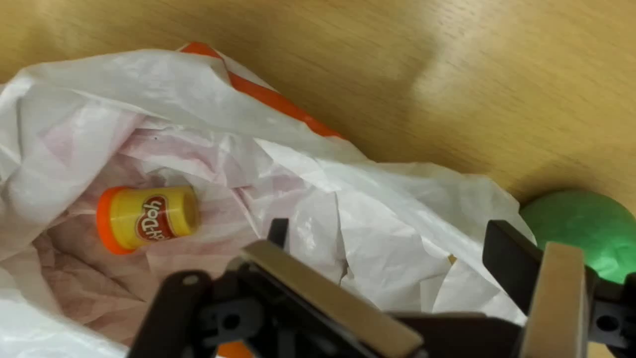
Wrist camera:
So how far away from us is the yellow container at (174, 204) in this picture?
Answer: about 25.9 centimeters
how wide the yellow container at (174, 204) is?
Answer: about 4.0 centimeters
